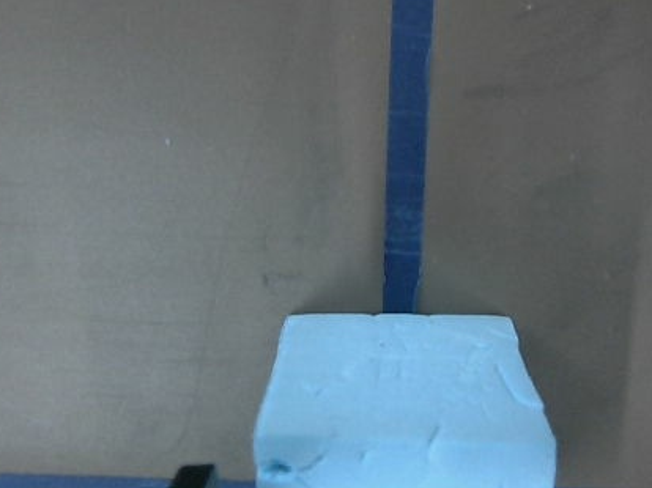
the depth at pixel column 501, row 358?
17.3cm.
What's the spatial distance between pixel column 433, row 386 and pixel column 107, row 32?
11.5cm.
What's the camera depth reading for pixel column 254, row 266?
19.7cm.
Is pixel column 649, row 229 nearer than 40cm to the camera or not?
Yes.
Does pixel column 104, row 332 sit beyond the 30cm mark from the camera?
No.
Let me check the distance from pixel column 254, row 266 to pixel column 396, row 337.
4.2cm.
